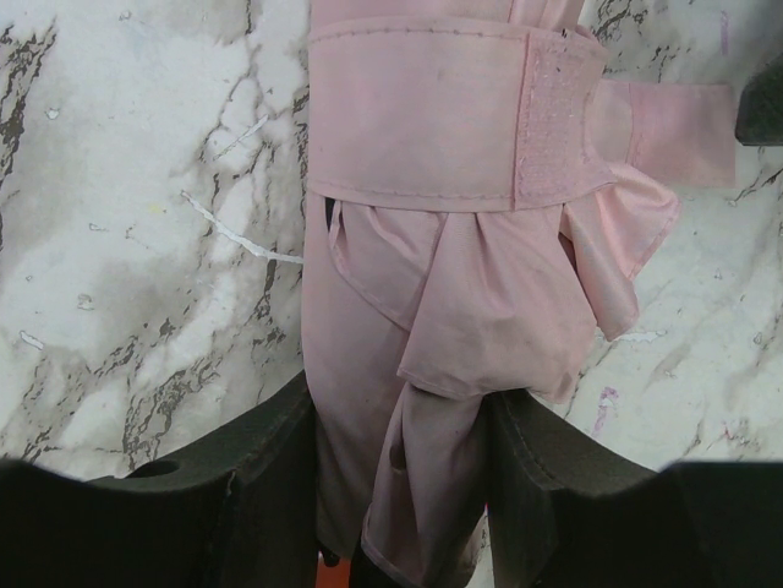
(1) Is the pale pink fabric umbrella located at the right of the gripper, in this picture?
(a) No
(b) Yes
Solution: (b)
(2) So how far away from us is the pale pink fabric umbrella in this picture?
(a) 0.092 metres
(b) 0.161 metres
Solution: (a)
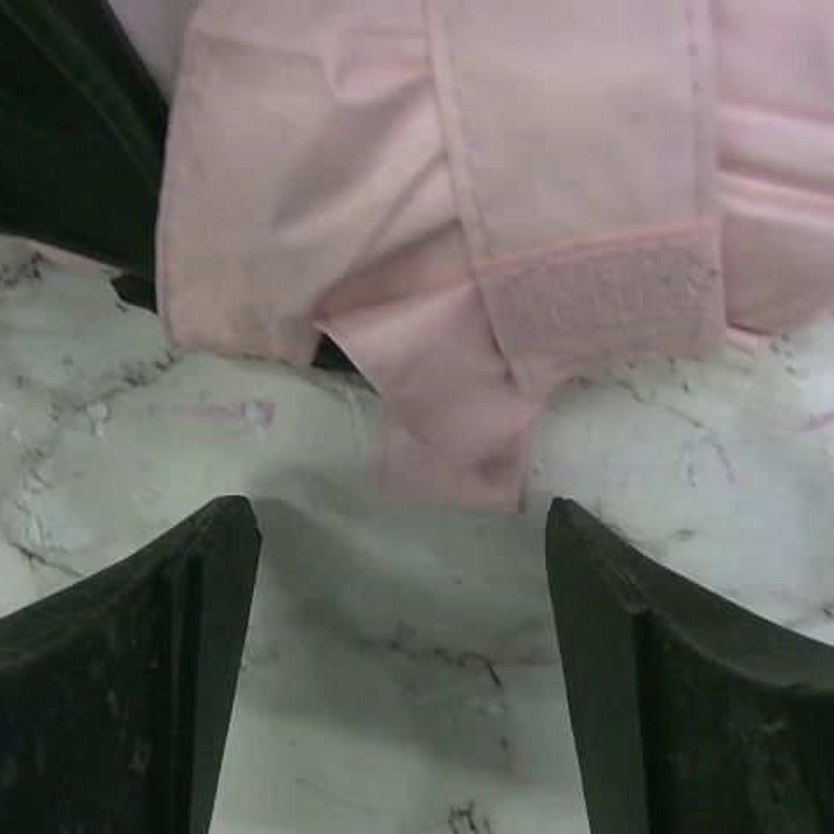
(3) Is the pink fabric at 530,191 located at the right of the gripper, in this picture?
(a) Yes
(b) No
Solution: (a)
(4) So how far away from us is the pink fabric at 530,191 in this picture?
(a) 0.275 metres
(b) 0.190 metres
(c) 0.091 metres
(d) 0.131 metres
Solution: (c)
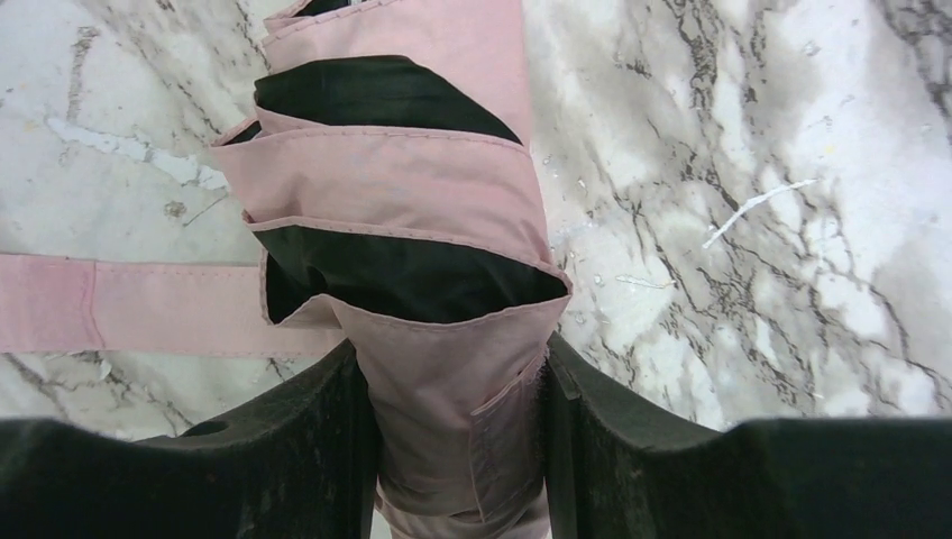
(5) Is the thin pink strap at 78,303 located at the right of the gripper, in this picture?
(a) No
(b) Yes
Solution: (a)
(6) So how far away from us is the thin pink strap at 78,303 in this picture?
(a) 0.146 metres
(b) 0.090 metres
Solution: (a)
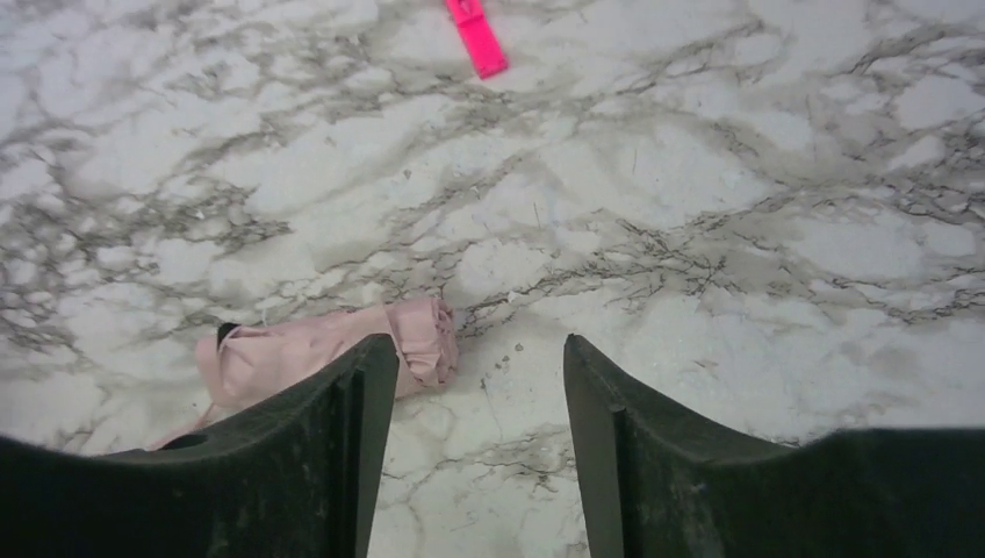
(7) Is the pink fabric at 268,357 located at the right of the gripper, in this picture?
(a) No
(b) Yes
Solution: (a)
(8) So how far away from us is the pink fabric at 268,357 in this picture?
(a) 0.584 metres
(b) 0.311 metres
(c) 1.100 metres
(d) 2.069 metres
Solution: (b)
